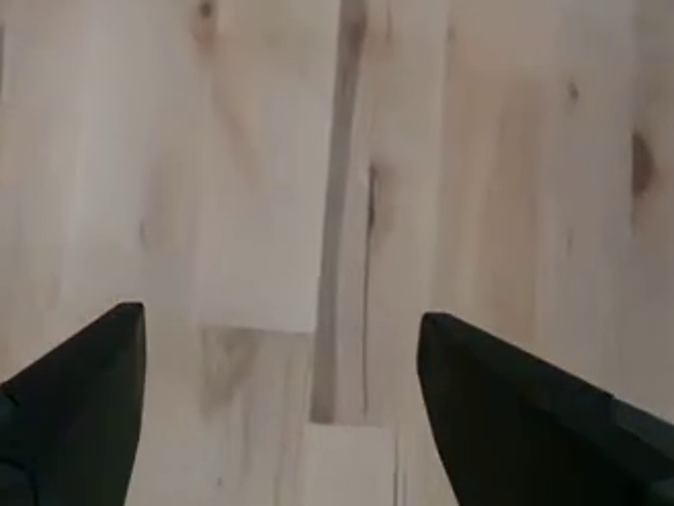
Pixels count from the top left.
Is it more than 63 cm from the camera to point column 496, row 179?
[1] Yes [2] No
[2] No
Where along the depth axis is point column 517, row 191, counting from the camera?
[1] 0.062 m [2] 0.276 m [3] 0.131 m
[2] 0.276 m
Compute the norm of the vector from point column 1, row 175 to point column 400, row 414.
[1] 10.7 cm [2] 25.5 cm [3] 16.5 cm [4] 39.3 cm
[3] 16.5 cm
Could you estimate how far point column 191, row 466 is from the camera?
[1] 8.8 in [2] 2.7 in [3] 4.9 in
[1] 8.8 in
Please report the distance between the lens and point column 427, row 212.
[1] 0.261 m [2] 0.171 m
[1] 0.261 m
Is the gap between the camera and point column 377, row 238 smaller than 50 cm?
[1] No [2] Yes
[2] Yes
